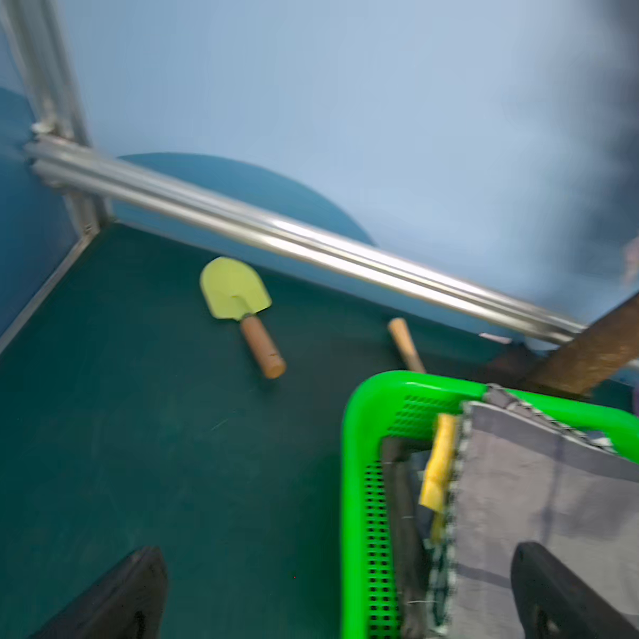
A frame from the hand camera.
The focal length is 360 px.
L/R offset to the cloth located at (x=544, y=484) from the tips (millimeters)? Answer: 172mm right.
How much farther forward along the gripper's axis is the cloth located at (x=544, y=484) than the fingertips (millimeters)? Answer: About 153mm.
